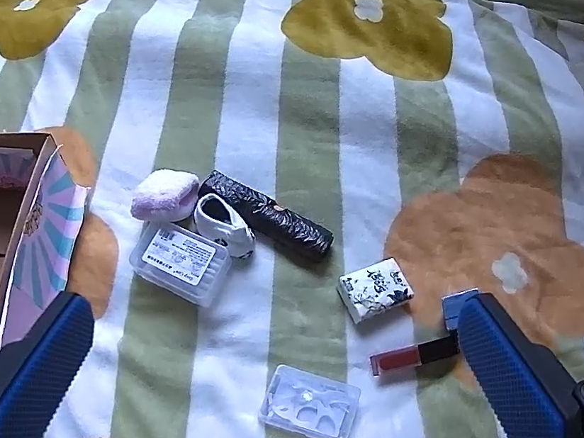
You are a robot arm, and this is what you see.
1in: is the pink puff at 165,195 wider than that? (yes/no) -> Yes.
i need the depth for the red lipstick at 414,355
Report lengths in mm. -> The depth is 360mm.
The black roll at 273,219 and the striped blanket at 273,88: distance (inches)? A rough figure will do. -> Estimated: 7in.
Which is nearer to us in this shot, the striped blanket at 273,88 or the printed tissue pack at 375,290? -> Should be the printed tissue pack.
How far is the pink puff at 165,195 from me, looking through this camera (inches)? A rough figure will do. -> It's 16in away.
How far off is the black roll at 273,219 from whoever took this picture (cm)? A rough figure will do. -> 43cm or so.
